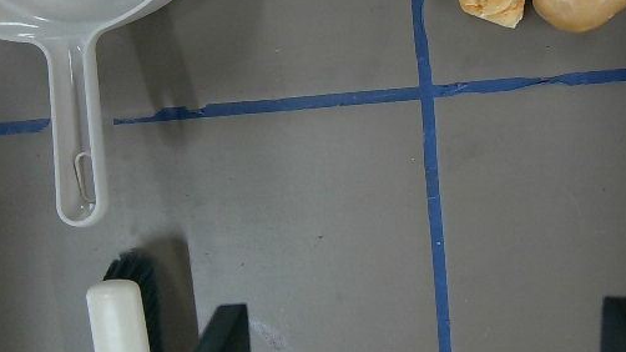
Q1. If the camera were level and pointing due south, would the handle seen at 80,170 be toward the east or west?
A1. east

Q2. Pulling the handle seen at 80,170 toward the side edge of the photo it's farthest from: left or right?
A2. right

